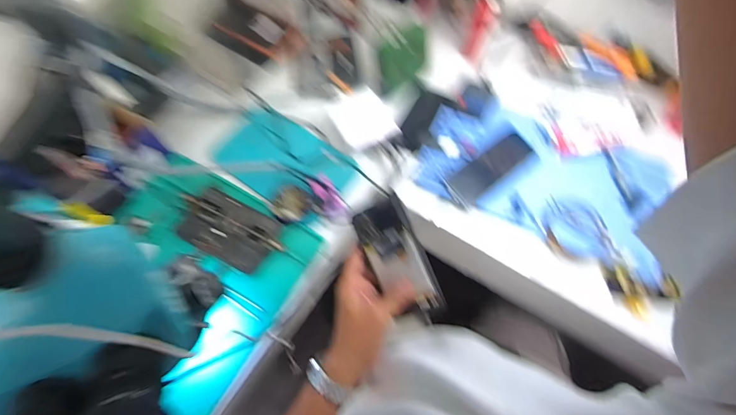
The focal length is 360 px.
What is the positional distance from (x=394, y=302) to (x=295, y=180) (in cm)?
23.8

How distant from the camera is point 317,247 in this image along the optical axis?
0.527m

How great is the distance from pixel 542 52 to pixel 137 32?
2.275ft

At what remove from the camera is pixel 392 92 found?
0.628 meters

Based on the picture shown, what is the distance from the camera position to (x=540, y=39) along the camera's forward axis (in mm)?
667

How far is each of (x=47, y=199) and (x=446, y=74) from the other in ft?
1.917

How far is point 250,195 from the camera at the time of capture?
55.4cm

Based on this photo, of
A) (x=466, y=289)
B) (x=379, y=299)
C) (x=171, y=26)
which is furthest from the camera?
(x=466, y=289)

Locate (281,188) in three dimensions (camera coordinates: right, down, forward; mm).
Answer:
(-136, -30, 554)

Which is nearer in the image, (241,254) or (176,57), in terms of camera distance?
(241,254)

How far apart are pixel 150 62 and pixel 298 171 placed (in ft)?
0.985

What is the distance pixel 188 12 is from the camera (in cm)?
57.8

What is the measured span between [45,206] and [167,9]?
41.5 cm

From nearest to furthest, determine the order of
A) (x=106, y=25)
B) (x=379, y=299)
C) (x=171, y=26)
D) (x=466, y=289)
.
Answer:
1. (x=379, y=299)
2. (x=106, y=25)
3. (x=171, y=26)
4. (x=466, y=289)

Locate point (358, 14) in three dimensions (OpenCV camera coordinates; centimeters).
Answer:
(-1.9, -37.0, 68.9)

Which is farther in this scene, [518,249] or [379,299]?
[518,249]

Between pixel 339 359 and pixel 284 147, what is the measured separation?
0.351m

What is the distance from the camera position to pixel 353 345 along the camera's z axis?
41.3cm

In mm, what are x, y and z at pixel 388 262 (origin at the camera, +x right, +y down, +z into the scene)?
(26, 71, 453)

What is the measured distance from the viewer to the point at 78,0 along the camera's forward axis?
1.148 ft

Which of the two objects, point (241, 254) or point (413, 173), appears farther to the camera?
point (413, 173)

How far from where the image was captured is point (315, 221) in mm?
539

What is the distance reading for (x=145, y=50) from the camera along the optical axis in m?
0.559
